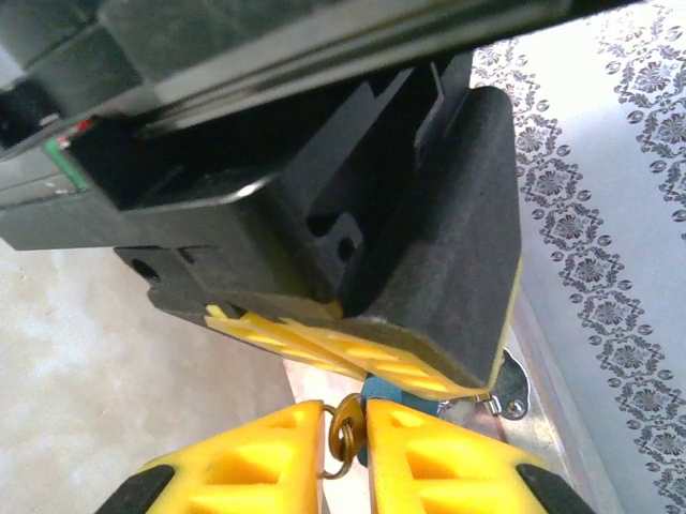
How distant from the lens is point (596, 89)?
47.3 cm

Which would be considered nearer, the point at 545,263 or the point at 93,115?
the point at 93,115

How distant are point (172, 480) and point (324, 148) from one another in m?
0.052

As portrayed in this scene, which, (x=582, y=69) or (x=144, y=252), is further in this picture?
(x=582, y=69)

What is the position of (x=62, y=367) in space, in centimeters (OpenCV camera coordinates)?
(-10.5, 4.0, 15.6)

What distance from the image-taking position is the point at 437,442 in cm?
7.1

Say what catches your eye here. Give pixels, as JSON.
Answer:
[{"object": "small brass ring", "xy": [347, 405]}]

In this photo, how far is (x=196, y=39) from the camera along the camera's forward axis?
0.033 meters

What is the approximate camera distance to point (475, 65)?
21.15 inches

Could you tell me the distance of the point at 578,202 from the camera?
0.511 m

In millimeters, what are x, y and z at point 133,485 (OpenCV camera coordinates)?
(-30, 32, 60)

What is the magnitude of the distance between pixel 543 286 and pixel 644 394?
0.582 feet

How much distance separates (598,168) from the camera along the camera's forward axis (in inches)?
19.32

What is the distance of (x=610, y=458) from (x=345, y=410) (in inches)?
25.20

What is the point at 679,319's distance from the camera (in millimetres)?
484

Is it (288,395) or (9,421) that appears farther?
(288,395)

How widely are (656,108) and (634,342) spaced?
27.3cm

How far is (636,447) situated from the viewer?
542 mm
